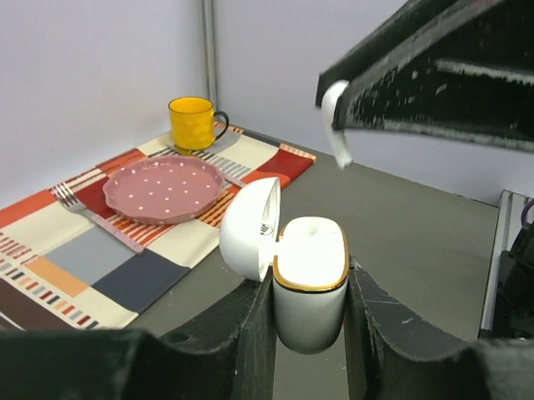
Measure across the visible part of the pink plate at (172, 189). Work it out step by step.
Physical size ≈ 19.1 cm
Opposite edges: (103, 189), (219, 189)
Size in pixels = 219 - 103 = 116 px
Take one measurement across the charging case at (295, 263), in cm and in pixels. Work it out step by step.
Physical size ≈ 5.2 cm
Opposite edges: (243, 188), (340, 327)
Size in pixels = √((340 - 243)² + (327 - 188)²) = 169 px
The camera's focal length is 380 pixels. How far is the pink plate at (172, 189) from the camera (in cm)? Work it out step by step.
Distance = focal length · physical size / size in pixels = 380 · 19.1 / 116 = 62.6 cm
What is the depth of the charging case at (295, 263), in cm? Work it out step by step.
Distance = focal length · physical size / size in pixels = 380 · 5.2 / 169 = 11.7 cm
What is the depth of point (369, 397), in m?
0.072
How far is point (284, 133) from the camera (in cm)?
94.7
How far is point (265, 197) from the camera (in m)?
0.120
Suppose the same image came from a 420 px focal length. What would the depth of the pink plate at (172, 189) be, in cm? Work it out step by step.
Distance = focal length · physical size / size in pixels = 420 · 19.1 / 116 = 69.2 cm
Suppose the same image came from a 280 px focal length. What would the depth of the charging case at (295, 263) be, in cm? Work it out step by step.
Distance = focal length · physical size / size in pixels = 280 · 5.2 / 169 = 8.6 cm
